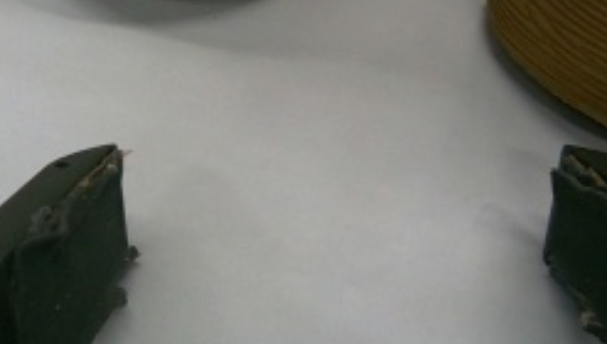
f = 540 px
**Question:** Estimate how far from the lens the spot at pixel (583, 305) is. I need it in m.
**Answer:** 0.083 m

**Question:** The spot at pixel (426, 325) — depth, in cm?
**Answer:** 9.9 cm

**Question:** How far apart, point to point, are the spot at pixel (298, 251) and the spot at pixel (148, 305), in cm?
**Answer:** 3.0 cm

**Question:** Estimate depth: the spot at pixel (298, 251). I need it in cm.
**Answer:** 10.5 cm

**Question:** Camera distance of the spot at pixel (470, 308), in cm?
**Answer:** 10.1 cm

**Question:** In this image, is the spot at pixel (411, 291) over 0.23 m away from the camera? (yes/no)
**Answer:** no

